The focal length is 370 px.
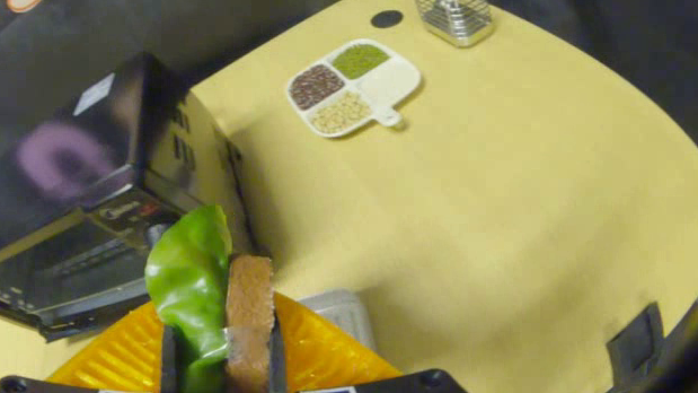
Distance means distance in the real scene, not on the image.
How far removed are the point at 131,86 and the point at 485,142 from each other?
0.357 m

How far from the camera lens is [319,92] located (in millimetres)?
462

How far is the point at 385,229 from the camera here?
0.357 metres

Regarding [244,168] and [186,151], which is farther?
[244,168]

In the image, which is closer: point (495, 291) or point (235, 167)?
point (495, 291)

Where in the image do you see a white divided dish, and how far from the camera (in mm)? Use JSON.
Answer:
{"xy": [353, 86], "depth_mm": 450}

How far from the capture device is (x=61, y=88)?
20.11 inches

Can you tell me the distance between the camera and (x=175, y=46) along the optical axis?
21.84 inches

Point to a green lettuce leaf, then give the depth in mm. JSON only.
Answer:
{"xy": [190, 280], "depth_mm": 108}

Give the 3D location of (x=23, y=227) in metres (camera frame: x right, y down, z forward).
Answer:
(-0.239, 0.038, 0.199)

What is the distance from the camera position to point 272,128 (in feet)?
1.526

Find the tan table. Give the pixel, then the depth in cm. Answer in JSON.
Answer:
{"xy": [486, 212], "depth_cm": 34.2}

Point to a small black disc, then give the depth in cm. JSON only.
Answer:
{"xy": [386, 18], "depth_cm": 52.3}

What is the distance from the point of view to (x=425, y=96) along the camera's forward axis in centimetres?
42.0

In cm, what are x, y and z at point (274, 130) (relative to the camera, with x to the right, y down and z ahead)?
(-9.4, -9.7, 46.2)

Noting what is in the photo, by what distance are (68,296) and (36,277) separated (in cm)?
5.2

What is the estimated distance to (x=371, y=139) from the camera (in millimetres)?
410

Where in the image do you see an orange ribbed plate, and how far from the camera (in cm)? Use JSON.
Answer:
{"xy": [323, 359], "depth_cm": 9.7}

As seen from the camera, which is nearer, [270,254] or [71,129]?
[71,129]

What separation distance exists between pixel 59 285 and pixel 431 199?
1.520 feet

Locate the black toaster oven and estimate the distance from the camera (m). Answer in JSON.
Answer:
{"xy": [91, 190], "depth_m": 0.197}

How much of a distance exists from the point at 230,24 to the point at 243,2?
5.2 centimetres

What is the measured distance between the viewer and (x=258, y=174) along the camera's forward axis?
16.82 inches
